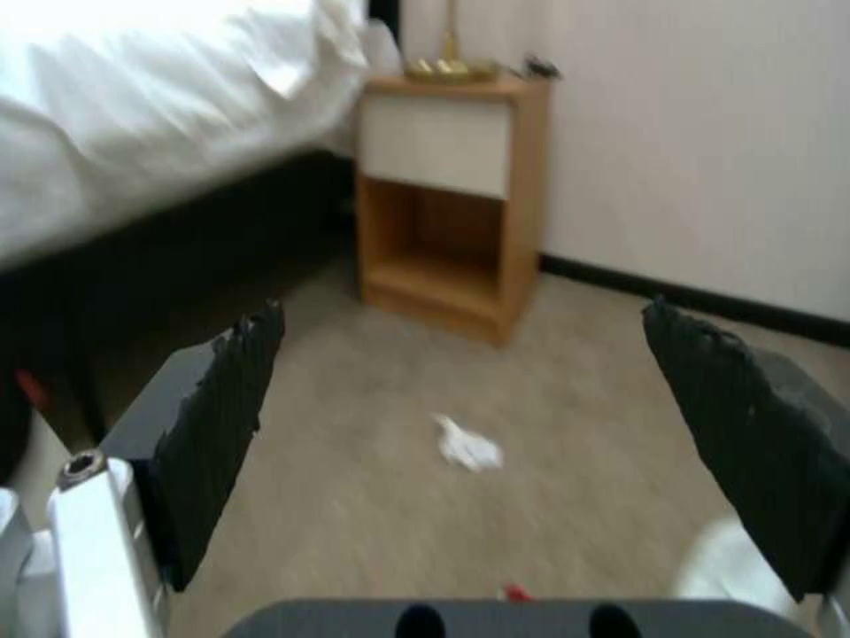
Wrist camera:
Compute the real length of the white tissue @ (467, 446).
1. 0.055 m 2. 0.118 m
2. 0.118 m
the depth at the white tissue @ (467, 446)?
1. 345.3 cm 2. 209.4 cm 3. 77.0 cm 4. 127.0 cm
3. 77.0 cm
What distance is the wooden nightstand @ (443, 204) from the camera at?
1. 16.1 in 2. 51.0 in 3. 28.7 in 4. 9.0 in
2. 51.0 in
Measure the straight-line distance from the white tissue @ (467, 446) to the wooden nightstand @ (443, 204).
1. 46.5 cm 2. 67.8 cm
2. 67.8 cm
